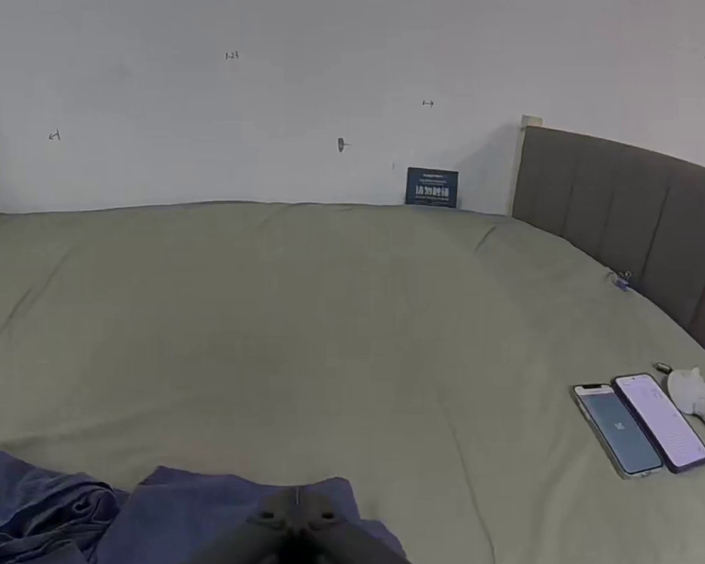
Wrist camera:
- distance from the surface at (144,200) to the surface at (381,416)?
- Approximately 113 cm.
- I want the one farther from the camera, the surface at (381,416) or the surface at (246,166).
- That would be the surface at (246,166).
- Which one's further back, the surface at (623,307) or the surface at (538,12)?
- That's the surface at (538,12).
- How far is it from the surface at (279,198) over to the surface at (623,307)?
- I'd say 100 cm.
- In this image, which is closer: the surface at (144,200) or the surface at (574,497)?
- Closer: the surface at (574,497)
- Tell me the distance from the viewpoint to the surface at (279,198).
- Its depth is about 123 cm.
- What's the length of the vector from the surface at (246,166) to the surface at (574,497)?
- That's roughly 117 cm.
